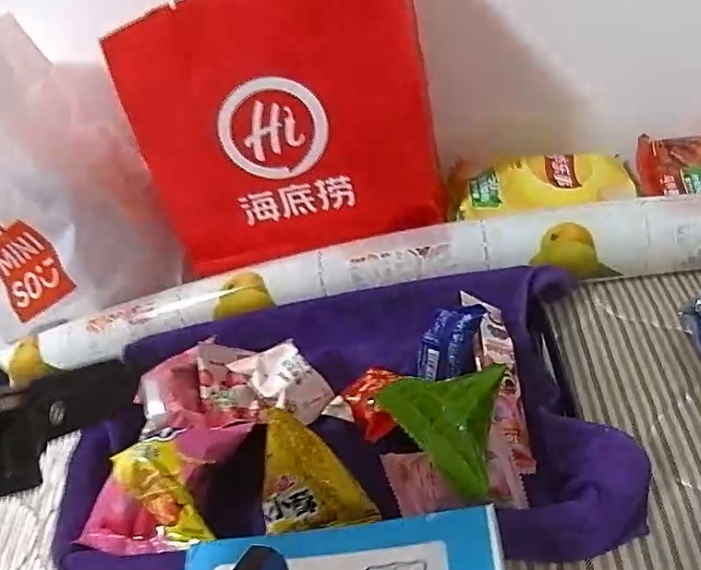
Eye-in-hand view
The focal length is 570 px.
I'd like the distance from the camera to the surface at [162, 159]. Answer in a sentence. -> I'd estimate 44.3 centimeters.
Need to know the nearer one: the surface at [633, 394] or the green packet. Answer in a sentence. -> The green packet is closer to the camera.
